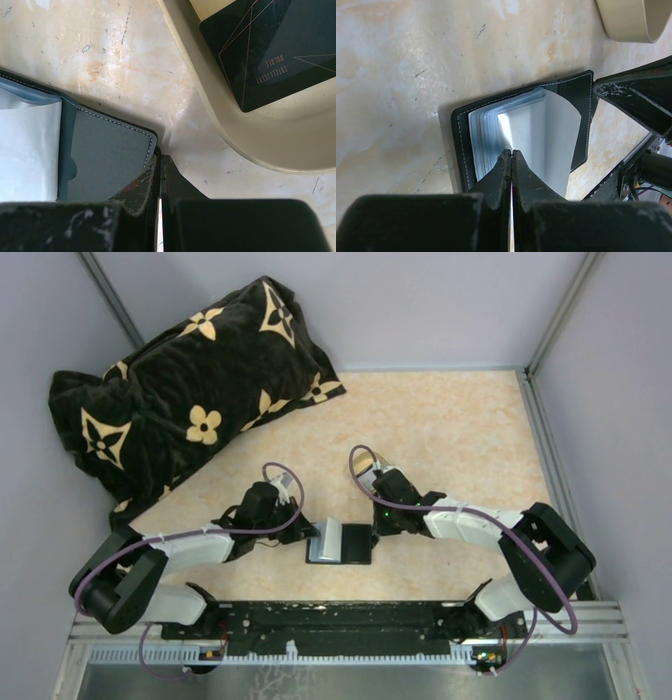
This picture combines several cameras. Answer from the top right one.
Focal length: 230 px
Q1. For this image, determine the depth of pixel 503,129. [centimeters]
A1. 16.3 centimeters.

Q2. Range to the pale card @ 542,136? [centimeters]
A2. 19.6 centimeters.

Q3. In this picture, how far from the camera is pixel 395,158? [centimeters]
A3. 12.3 centimeters.

